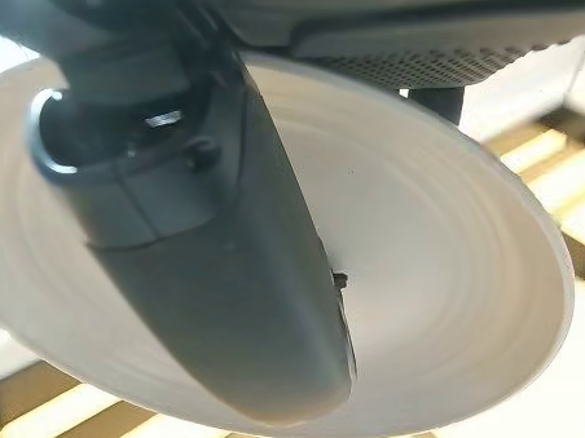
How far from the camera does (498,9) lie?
2.10 inches

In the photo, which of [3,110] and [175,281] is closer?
[175,281]

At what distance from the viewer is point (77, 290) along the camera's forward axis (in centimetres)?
17.5

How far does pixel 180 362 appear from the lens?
72 mm

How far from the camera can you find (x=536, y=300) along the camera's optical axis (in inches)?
4.95

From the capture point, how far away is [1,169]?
0.123 meters

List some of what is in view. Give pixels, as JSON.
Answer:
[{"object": "plate", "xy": [440, 287]}]

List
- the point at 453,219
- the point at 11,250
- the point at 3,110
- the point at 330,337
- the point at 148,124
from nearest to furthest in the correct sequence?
1. the point at 148,124
2. the point at 330,337
3. the point at 3,110
4. the point at 453,219
5. the point at 11,250

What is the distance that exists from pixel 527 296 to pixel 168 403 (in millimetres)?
179

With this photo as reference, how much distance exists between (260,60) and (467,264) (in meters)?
0.109

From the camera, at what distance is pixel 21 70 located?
9.0cm

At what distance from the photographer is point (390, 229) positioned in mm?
143

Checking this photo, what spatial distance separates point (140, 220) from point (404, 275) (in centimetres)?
12.5

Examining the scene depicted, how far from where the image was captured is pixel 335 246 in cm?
15.3

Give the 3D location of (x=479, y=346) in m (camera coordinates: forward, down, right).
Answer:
(0.157, 0.054, 0.079)

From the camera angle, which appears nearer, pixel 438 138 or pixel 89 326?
pixel 438 138

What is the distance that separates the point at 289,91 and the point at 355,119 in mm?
25

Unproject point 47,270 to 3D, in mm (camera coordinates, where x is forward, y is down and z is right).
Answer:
(168, 21, -97)
